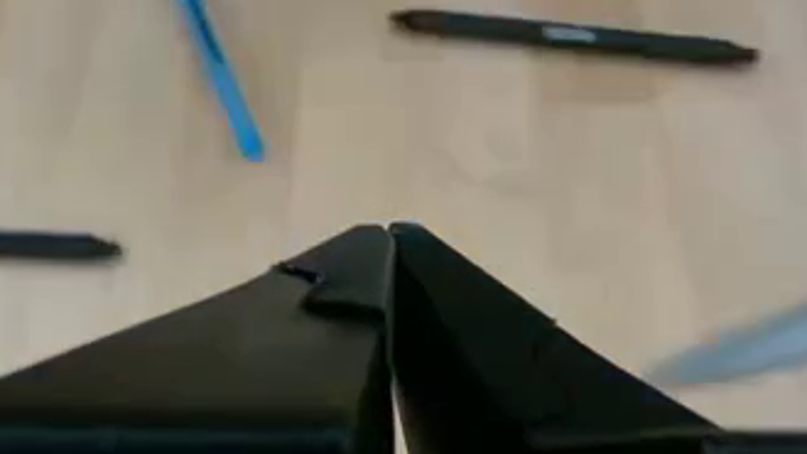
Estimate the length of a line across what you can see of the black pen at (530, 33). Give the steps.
True span ≈ 14.6 cm
Edges: (390, 18), (756, 57)
Span in the image = sqrt((756 - 390)^2 + (57 - 18)^2) = 368 px
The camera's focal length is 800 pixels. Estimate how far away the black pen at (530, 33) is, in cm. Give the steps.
Distance = focal length * true span / span in the image = 800 * 14.6 / 368 = 31.7 cm
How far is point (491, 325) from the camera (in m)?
0.074
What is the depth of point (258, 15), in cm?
35.2
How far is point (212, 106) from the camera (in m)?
0.329
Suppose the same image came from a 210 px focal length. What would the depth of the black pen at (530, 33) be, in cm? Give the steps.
Distance = focal length * true span / span in the image = 210 * 14.6 / 368 = 8.3 cm
